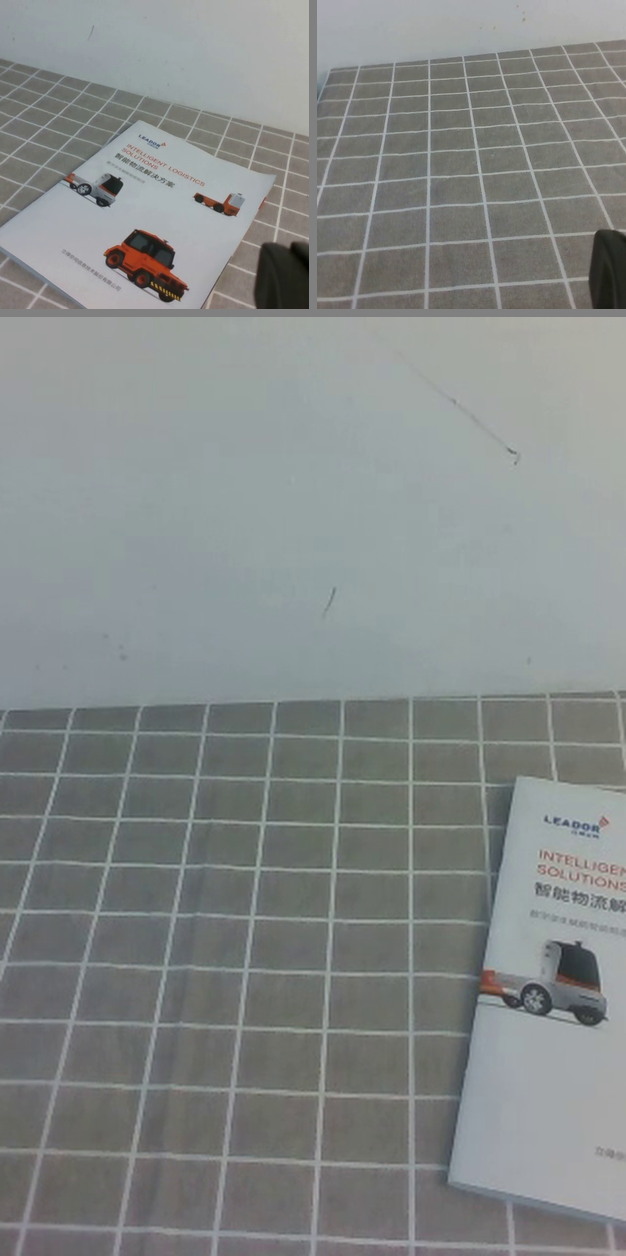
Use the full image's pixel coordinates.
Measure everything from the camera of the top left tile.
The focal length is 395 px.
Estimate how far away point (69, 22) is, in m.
0.659
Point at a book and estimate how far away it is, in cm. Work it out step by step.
Pixel: (138, 216)
Opposite edges: (65, 176), (223, 268)
Size in the image = sqrt((223 - 65)^2 + (268 - 176)^2) = 183 px
Actual size ≈ 21.9 cm
Depth = focal length * actual size / size in the image = 395 * 21.9 / 183 = 47.3 cm
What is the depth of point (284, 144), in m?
0.616
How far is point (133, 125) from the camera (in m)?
0.613
